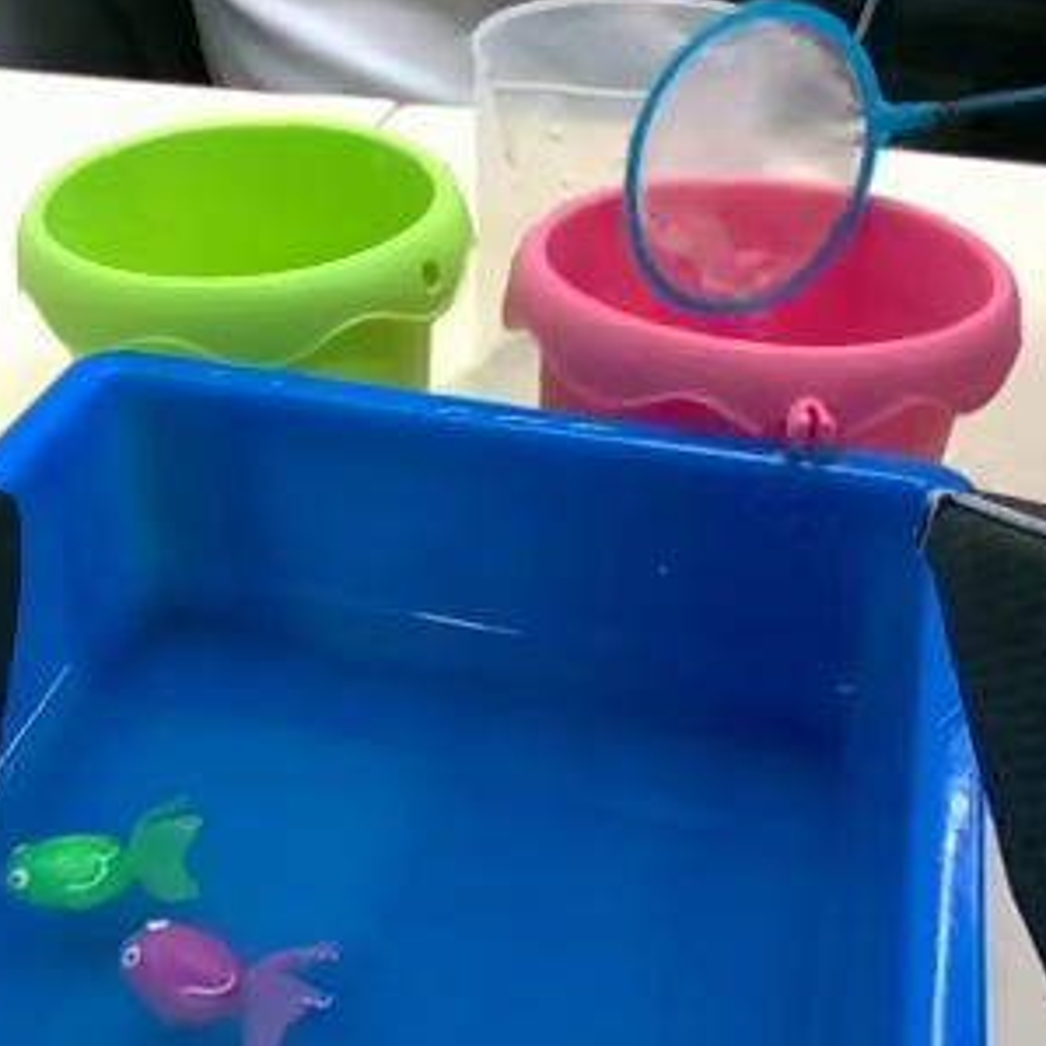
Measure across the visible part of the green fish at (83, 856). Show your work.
Actual size ~ 3.3 cm
Endpoints: (13, 862), (188, 849)
Size in pixels = sqrt((188 - 13)**2 + (862 - 849)**2) = 175 px
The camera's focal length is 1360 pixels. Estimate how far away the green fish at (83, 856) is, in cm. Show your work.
Depth = focal length * actual size / size in pixels = 1360 * 3.3 / 175 = 25.6 cm
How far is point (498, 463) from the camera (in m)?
0.28
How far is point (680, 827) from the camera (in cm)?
26.7
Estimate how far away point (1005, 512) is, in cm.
8.8
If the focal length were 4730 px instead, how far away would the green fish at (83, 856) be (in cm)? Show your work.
Depth = focal length * actual size / size in pixels = 4730 * 3.3 / 175 = 89.2 cm
